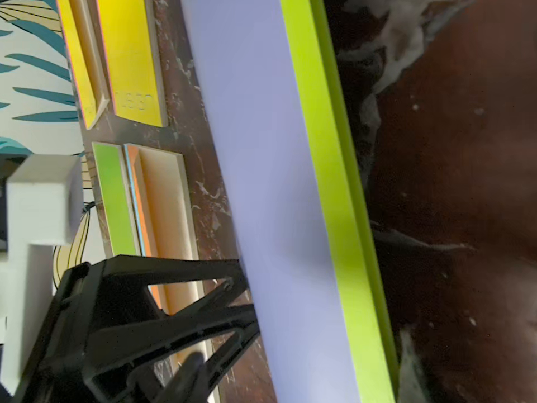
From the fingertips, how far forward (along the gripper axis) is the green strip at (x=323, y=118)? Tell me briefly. 1.1 inches more.
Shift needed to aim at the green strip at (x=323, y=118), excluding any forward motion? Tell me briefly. The offset is 0.2 inches right and 2.1 inches up.
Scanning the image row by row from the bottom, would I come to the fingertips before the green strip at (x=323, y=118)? Yes.
